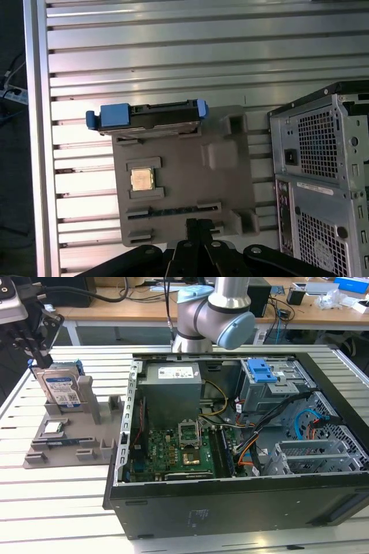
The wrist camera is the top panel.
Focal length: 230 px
distance pixel <57, 202> and the disk at pixel <146, 116>
Options: 0.26 metres | 0.13 metres | 0.03 metres | 0.06 metres
Answer:
0.26 metres
Figure out whether pixel <57, 202> or pixel <335, 252> is nearer the camera.
Options: pixel <57, 202> | pixel <335, 252>
Answer:
pixel <335, 252>
How much farther into the scene does pixel <238, 134> lie than the disk at pixel <146, 116>?
Options: 0.15 metres | 0.07 metres
Answer:
0.15 metres
Determine whether pixel <316, 221> is positioned at a distance of less than 0.17 metres from the camera.
Options: No | Yes
Answer:
No
